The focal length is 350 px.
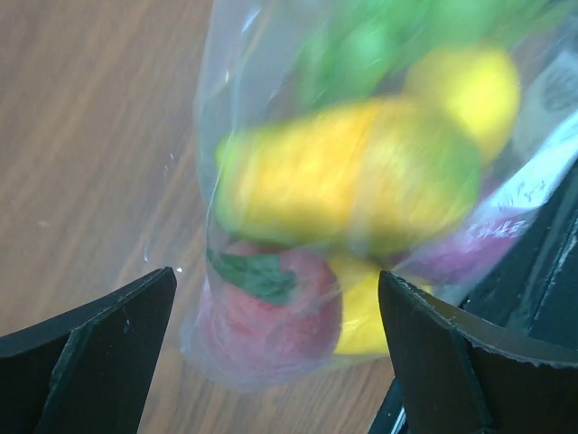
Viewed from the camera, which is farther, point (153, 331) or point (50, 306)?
point (50, 306)

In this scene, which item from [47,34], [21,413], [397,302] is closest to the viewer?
[21,413]

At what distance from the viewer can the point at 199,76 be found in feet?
0.869

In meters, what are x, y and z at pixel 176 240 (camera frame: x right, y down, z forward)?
(-0.089, 0.015, 0.265)

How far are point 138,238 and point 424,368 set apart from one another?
0.226 metres

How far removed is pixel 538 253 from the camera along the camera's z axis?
29.6 cm

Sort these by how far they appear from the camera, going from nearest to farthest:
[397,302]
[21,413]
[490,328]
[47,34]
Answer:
[21,413]
[490,328]
[397,302]
[47,34]

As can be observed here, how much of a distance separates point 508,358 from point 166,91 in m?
0.269

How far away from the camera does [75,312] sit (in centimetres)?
9.6

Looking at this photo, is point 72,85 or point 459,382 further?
point 72,85

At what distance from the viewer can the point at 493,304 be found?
293mm

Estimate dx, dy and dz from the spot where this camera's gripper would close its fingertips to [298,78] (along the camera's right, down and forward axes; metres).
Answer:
(0.011, -0.131, 0.117)

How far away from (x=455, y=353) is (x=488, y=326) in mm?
15

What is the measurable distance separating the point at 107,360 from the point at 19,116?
0.244 m

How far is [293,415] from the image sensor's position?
278 millimetres

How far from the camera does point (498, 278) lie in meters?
0.294

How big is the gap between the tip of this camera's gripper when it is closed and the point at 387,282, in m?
0.046

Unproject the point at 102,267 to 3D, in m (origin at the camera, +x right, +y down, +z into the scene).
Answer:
(-0.143, 0.035, 0.259)

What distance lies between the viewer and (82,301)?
0.847ft

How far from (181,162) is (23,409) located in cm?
21.7

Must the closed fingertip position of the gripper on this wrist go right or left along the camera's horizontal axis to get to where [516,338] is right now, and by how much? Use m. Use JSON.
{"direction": "right", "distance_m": 0.060}

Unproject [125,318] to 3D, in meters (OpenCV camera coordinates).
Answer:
(-0.050, 0.029, 0.104)

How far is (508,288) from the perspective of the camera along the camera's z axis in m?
0.294

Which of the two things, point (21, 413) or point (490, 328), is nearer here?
point (21, 413)

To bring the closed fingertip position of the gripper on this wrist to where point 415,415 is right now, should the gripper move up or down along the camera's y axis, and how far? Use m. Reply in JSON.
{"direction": "down", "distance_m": 0.035}

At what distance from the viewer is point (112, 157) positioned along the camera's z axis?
0.259m

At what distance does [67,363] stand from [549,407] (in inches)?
3.66
